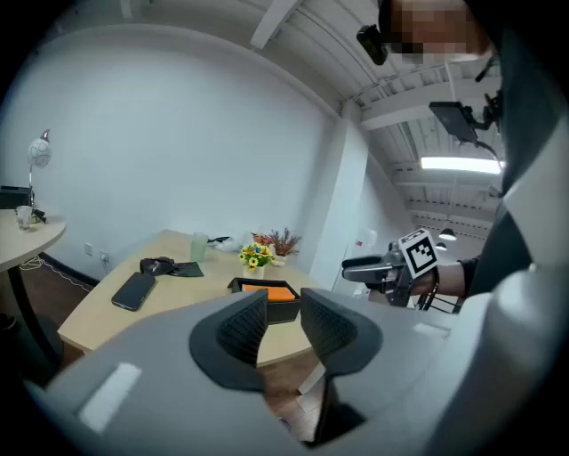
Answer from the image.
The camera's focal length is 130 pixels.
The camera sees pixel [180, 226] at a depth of 0.92 meters.
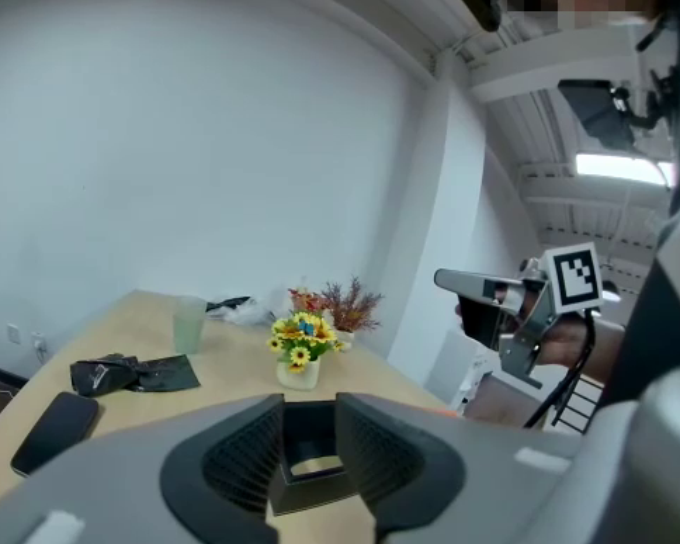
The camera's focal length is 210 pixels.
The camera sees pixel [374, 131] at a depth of 1.19 meters.
